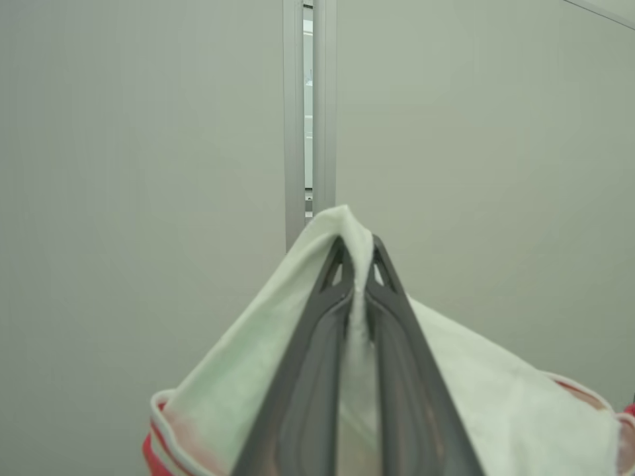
Input: Camera distance of the spot at pixel 10,162?
Output: Approximately 410 mm.
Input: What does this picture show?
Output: A dark two-fingered gripper pinches a white cloth with red trim in front of pale grey-green panels with a narrow gap between them.
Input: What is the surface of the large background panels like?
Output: Smooth and plain
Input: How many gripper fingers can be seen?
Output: There are two gripper fingers.
Input: Work out how far the pale partition wall at 486,166 is from the camera's viewpoint.
Output: I'd say 609 mm.
Input: So which is further, the spot at pixel 456,199 or the spot at pixel 241,113?
Output: Farther: the spot at pixel 456,199
